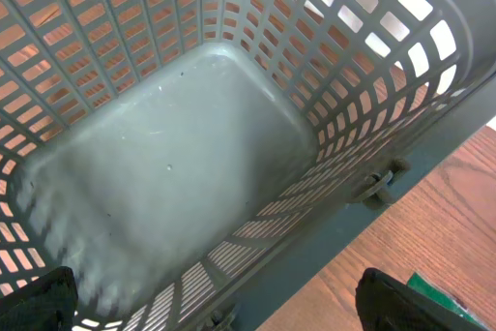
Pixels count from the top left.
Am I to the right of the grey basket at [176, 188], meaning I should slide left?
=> Yes.
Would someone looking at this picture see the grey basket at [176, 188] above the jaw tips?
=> Yes.
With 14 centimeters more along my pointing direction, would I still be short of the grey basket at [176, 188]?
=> Yes.
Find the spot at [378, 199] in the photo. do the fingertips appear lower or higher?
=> Lower.
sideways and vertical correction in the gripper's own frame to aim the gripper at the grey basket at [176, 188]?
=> Left: 4.6 centimeters / down: 11.7 centimeters.
